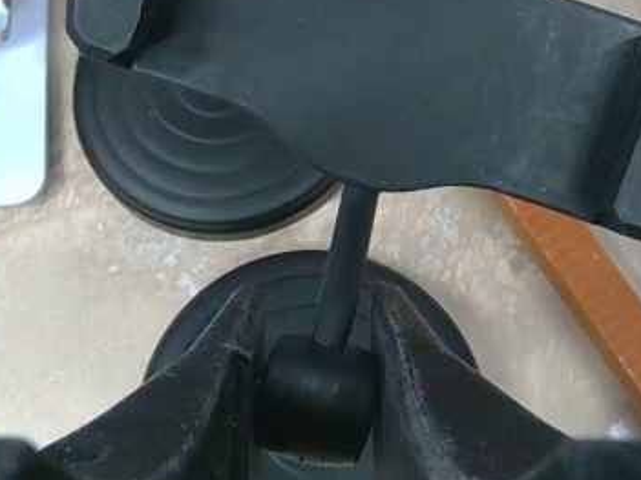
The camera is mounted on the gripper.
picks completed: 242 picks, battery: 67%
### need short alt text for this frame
Gripper fingers around the post of a black stand, seen from above.

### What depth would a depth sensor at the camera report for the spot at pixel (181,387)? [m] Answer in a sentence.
The camera depth at the spot at pixel (181,387) is 0.095 m.

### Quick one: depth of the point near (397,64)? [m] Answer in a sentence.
The estimated depth of the point near (397,64) from the camera is 0.100 m.

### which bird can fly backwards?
Hummingbirds can fly backwards.

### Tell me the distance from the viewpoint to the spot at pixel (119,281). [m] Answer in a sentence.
The distance between the camera and the spot at pixel (119,281) comes out to 0.287 m.

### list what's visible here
A black holder on a post, round black bases, dark gripper fingers, a strip of orange-brown wood, a pale flat object at the upper left and a mottled beige surface.

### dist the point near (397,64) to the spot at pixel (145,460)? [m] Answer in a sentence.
A straight line from the point near (397,64) to the spot at pixel (145,460) would be 0.057 m long.

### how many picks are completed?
242 picks

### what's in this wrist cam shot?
A close-up from above of a black stand with a wide top plate on a thin post, with round ridged black discs below it on a pale stone-like surface.

